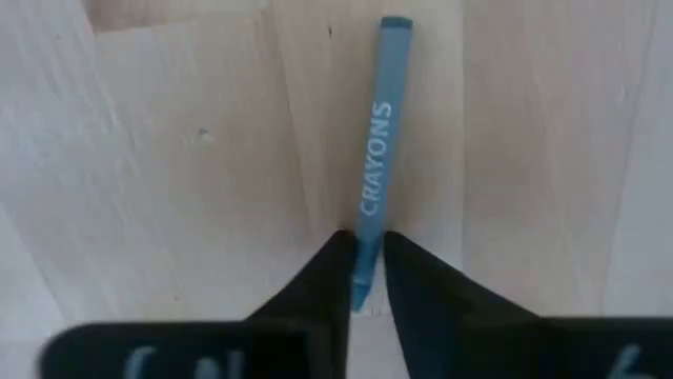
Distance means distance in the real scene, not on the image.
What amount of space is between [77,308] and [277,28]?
123 mm

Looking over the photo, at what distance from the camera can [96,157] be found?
0.103 m

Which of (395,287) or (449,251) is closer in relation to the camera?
(395,287)

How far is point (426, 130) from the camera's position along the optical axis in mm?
96

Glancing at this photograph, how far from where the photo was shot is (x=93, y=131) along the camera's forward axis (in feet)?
0.327

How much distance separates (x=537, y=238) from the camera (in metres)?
0.107

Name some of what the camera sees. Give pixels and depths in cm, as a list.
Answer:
- blue crayon [376,137]: 9.2 cm

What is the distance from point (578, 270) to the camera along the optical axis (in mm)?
111

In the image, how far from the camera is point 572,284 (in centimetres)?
11.3

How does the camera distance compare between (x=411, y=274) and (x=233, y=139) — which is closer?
(x=411, y=274)

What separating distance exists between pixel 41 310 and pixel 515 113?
175mm

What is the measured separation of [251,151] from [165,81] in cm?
3.0

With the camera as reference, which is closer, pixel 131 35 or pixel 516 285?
pixel 131 35

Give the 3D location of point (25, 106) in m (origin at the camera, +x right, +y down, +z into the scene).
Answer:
(-0.090, -0.023, 0.098)

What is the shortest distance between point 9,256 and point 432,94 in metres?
0.150

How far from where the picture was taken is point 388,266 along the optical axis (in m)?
0.096

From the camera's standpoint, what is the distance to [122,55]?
92mm

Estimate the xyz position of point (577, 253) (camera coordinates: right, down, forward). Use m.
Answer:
(0.078, 0.021, 0.109)
